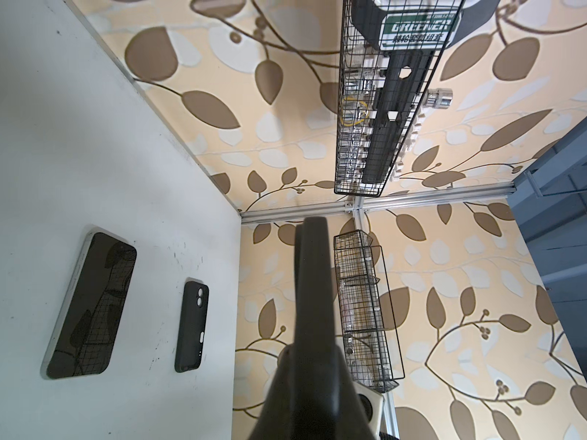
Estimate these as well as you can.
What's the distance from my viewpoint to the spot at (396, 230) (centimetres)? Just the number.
82
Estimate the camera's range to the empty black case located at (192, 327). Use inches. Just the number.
20
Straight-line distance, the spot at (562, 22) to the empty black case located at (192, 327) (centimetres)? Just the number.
81
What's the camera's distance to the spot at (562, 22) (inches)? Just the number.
14
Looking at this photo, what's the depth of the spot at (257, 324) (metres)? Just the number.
0.78
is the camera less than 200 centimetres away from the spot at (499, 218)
Yes.
